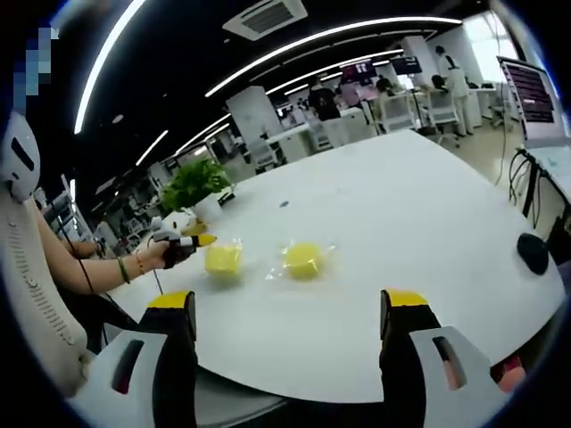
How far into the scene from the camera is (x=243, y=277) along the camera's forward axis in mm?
454

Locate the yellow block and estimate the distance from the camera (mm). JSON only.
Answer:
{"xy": [222, 259], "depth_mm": 456}

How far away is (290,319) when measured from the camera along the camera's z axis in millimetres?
299

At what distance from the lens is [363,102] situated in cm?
284.1

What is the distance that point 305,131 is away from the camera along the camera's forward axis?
10.725ft

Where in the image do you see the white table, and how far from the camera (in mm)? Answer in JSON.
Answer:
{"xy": [420, 213], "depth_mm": 359}

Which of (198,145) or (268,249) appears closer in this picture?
(268,249)

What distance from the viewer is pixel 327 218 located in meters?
0.52

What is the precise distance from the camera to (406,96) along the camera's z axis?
5.902 feet

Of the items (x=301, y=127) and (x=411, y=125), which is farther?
(x=301, y=127)

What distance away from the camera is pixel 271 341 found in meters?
0.27

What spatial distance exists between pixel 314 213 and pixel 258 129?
557.6 cm

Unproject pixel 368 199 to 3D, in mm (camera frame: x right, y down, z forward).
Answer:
(235, -33, 506)

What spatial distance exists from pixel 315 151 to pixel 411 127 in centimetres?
184.8

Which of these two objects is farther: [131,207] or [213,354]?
[131,207]

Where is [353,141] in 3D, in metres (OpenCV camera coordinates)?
(1.101, -1.146, 2.836)

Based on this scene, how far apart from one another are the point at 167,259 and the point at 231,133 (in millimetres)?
5742

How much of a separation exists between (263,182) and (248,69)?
391.2 cm

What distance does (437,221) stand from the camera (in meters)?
0.31
